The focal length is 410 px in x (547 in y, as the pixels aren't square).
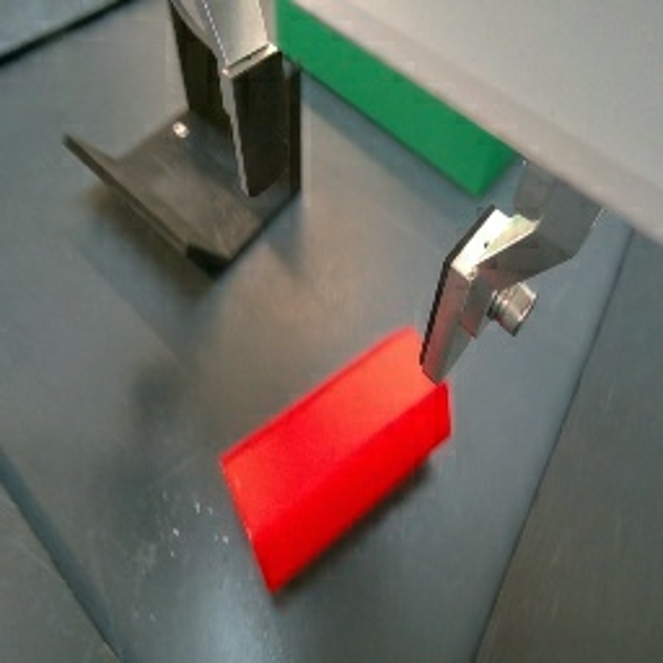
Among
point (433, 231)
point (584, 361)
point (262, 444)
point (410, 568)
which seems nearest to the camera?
point (262, 444)

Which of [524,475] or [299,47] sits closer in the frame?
[524,475]

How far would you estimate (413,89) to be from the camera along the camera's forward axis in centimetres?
30.6

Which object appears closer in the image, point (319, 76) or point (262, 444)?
point (262, 444)

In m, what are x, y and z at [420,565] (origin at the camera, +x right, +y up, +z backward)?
(0.046, -0.084, -0.191)

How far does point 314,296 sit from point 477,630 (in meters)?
0.16

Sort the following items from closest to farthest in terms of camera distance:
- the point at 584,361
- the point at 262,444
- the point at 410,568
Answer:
the point at 262,444, the point at 410,568, the point at 584,361

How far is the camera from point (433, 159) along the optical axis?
32.0cm

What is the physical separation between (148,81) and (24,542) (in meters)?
0.30

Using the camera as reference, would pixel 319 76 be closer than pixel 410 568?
No

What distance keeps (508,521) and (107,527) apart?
19.8 cm

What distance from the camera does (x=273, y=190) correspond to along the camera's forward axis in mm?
294

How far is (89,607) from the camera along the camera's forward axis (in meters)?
0.18

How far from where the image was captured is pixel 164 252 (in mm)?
272

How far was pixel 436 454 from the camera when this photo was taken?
21.6 centimetres

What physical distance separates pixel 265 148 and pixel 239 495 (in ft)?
0.36

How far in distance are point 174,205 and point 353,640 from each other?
0.23m

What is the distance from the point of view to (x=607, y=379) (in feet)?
0.72

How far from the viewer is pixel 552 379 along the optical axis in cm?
24.0

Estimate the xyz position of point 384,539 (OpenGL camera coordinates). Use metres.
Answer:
(0.029, -0.076, -0.196)

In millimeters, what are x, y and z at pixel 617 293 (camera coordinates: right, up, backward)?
(190, 18, -259)

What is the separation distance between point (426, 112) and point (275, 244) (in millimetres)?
139

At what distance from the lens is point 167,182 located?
0.964 feet
